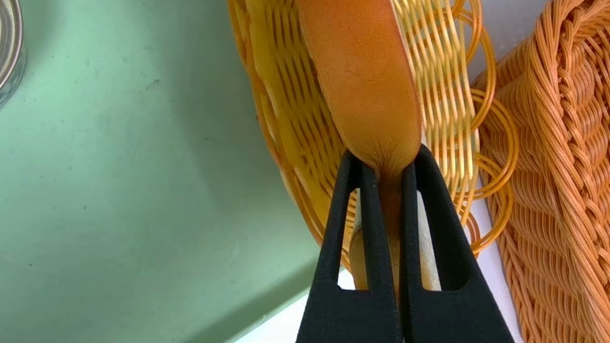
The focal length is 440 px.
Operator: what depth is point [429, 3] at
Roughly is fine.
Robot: It's 15cm away.
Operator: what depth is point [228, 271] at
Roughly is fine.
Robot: It's 20cm away.
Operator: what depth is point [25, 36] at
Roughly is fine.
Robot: It's 16cm away.
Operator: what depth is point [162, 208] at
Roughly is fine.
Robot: It's 18cm away.
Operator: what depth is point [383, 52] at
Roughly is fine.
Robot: It's 10cm away.
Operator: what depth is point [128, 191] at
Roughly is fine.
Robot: It's 18cm away.
